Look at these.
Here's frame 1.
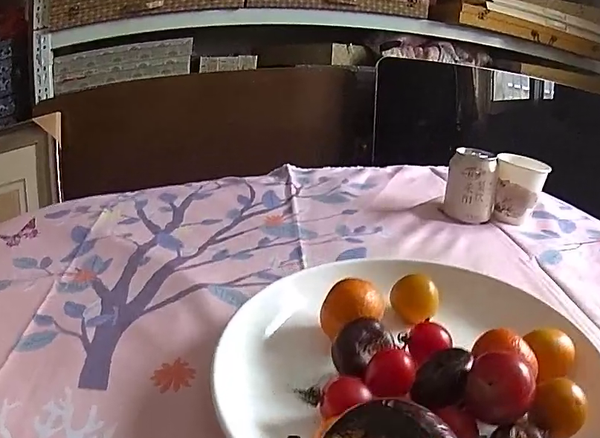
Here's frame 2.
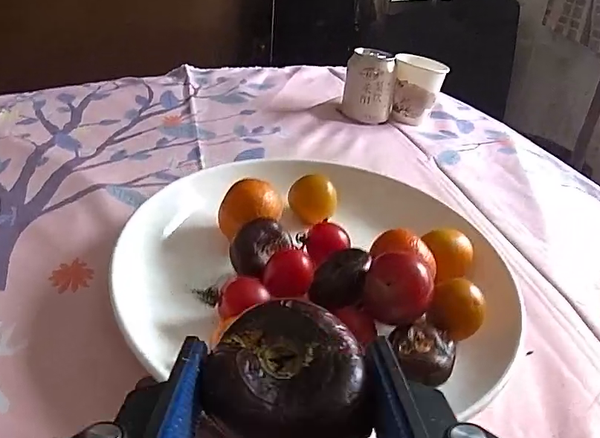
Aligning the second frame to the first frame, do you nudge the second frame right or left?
Right.
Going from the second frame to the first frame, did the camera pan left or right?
Left.
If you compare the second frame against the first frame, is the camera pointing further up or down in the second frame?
Down.
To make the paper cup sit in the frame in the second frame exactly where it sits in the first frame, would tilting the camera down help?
No.
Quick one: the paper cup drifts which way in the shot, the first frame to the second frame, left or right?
Left.
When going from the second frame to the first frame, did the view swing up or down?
Up.
